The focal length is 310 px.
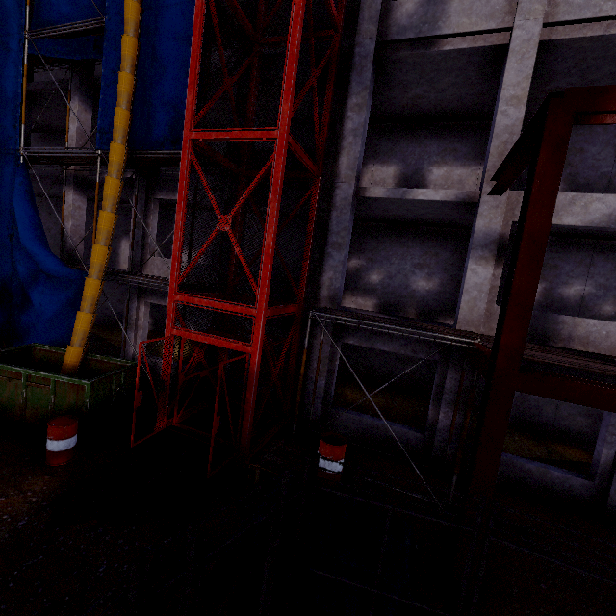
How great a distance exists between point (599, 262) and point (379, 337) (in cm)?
835

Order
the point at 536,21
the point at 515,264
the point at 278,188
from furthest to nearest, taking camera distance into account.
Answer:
the point at 536,21 → the point at 278,188 → the point at 515,264

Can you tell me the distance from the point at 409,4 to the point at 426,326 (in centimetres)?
890

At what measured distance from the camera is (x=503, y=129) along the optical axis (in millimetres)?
7801

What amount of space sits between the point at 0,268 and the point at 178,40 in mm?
10820

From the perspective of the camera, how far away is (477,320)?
8.22 meters

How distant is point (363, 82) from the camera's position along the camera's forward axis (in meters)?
8.88

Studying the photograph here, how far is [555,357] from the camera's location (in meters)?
5.69

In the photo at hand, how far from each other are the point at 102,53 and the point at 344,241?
35.2 ft

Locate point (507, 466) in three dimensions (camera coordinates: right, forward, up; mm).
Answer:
(5380, 8297, -4265)

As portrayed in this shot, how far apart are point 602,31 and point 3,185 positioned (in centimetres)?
1920

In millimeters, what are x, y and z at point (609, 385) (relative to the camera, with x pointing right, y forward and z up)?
(4451, 4543, -1143)

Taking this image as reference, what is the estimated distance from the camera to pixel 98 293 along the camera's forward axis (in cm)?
905

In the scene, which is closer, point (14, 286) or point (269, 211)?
point (269, 211)

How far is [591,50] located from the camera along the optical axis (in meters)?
7.79

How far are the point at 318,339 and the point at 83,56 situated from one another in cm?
1287

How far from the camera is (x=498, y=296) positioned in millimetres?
11648

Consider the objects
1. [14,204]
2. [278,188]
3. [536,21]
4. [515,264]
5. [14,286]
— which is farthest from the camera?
[14,286]

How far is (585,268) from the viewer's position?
10.7 metres

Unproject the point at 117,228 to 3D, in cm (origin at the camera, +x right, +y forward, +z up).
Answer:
(-1098, 1780, 459)

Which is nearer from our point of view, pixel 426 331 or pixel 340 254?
pixel 426 331

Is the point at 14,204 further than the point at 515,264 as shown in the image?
Yes

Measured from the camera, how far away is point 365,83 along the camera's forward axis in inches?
349
